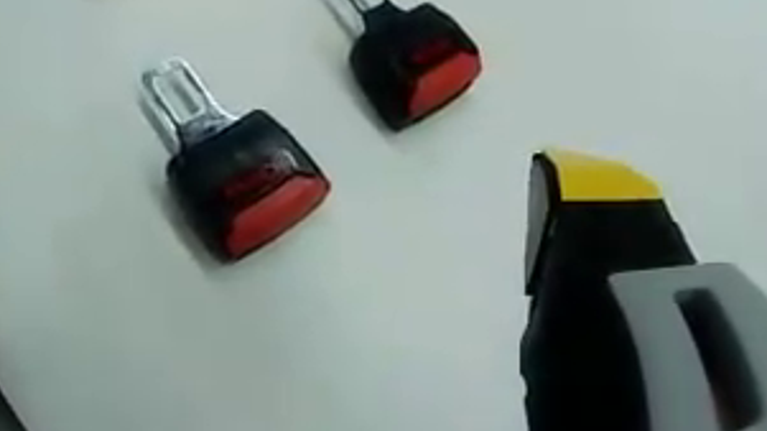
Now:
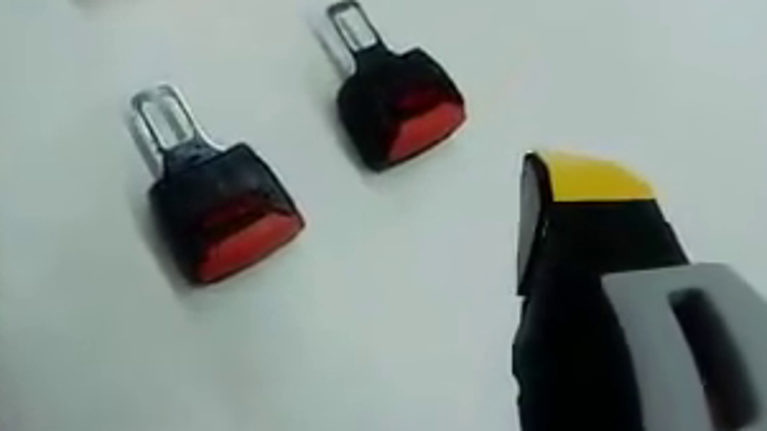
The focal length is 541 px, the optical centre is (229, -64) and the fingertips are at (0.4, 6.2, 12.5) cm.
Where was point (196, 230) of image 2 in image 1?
[218, 202]
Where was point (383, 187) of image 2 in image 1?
[404, 145]
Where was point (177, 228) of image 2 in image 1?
[198, 201]
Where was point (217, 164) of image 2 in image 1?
[234, 133]
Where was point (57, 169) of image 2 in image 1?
[70, 153]
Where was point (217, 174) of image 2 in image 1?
[235, 144]
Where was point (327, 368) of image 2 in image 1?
[363, 333]
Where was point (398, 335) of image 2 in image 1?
[432, 293]
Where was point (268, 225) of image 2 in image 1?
[294, 191]
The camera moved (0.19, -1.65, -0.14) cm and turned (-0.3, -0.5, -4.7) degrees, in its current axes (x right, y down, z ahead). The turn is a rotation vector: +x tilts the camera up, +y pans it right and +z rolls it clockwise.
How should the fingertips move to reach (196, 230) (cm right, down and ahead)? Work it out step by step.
Same point in image 1: (218, 202)
Lens distortion: too large to triangulate
Depth: about 18.1 cm
Right of the camera: about -1.3 cm
Down from the camera: about 11.0 cm
Offset = (right, down, depth) - fingertips = (-1.3, 11.0, 18.1) - (0.4, 6.2, 12.5) = (-1.7, 4.8, 5.6) cm
Between the fingers? no
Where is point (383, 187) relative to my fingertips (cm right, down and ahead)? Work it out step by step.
Same point in image 1: (404, 145)
Lens distortion: too large to triangulate
Depth: about 22.6 cm
Right of the camera: about 7.2 cm
Down from the camera: about 11.7 cm
Offset = (right, down, depth) - fingertips = (7.2, 11.7, 22.6) - (0.4, 6.2, 12.5) = (6.8, 5.5, 10.1) cm
Between the fingers? no
